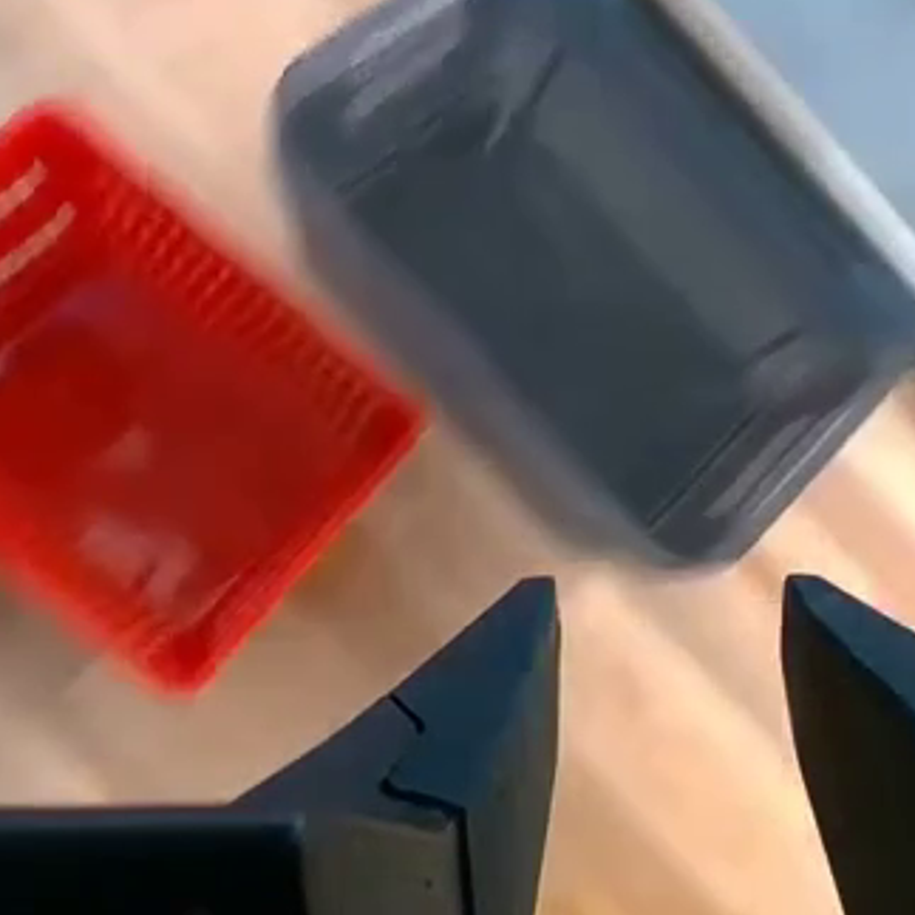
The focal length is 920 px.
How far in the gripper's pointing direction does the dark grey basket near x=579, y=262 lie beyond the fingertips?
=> 307 mm along the approach axis.
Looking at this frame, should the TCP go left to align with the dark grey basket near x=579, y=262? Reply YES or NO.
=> YES
